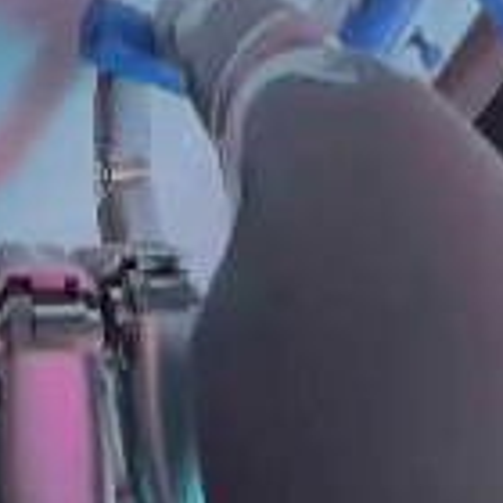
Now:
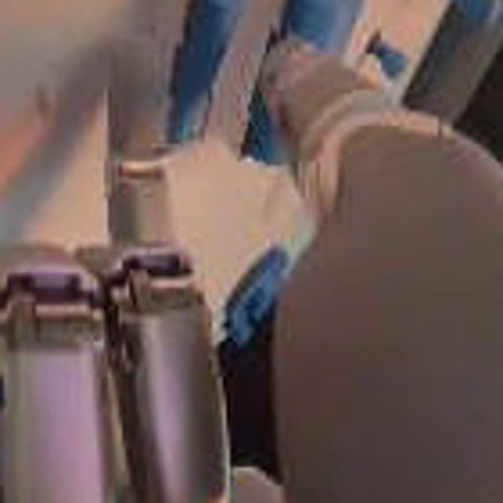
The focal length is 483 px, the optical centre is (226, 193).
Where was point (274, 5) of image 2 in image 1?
out of view
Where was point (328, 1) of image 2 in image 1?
out of view
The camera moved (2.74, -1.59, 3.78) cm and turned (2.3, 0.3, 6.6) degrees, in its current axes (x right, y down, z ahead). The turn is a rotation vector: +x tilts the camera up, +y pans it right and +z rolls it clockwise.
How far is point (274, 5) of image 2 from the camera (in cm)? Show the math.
Match in image 1: out of view, so can't triangulate
Depth by eye ≈ 14.2 cm
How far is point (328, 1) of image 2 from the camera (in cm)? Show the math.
Match in image 1: out of view, so can't triangulate
Depth by eye ≈ 14.1 cm
